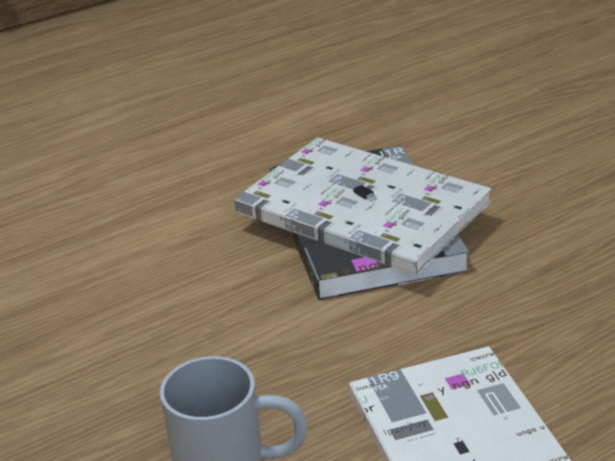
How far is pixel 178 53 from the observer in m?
1.54

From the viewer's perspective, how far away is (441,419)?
35.42 inches

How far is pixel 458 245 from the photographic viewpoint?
1.08 m

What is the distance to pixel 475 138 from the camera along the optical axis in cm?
129.6

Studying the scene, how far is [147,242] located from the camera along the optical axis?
1159 millimetres

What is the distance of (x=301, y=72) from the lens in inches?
57.83

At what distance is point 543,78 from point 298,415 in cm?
72.6

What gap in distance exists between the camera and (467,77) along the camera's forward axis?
56.22 inches

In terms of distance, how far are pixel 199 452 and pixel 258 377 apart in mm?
157

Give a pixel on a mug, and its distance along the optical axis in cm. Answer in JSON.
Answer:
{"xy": [229, 429], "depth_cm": 81.7}

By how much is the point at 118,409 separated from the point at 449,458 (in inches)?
11.10

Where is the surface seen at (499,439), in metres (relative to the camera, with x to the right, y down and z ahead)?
(0.149, 0.162, 0.877)

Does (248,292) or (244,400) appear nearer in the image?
(244,400)

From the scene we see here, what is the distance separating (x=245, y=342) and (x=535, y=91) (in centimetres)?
56.8

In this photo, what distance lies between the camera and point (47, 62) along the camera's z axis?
1.54 metres

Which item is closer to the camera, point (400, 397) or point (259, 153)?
point (400, 397)

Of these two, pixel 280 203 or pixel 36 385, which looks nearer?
pixel 36 385

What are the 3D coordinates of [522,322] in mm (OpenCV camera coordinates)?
(193, 82, 1014)
